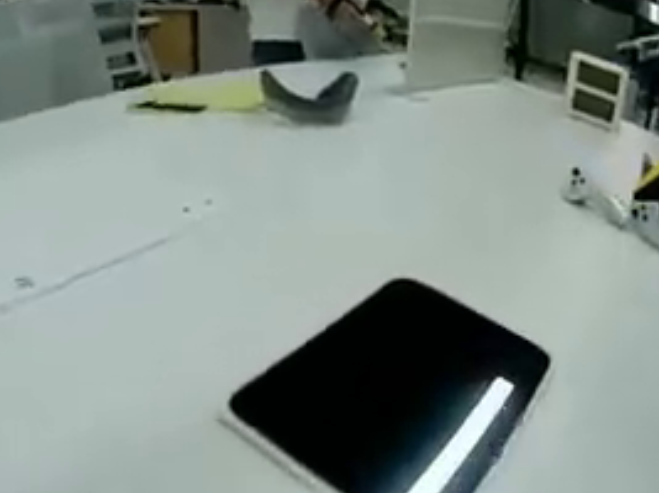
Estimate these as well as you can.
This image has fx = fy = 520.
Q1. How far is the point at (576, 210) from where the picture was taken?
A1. Approximately 71.6 centimetres.

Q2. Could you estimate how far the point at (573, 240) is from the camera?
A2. About 62.7 centimetres.

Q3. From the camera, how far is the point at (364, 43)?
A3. Depth: 173.5 centimetres.

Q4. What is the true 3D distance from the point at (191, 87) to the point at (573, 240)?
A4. I get 82.4 centimetres.

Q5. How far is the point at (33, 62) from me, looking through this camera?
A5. Approximately 92.3 centimetres.

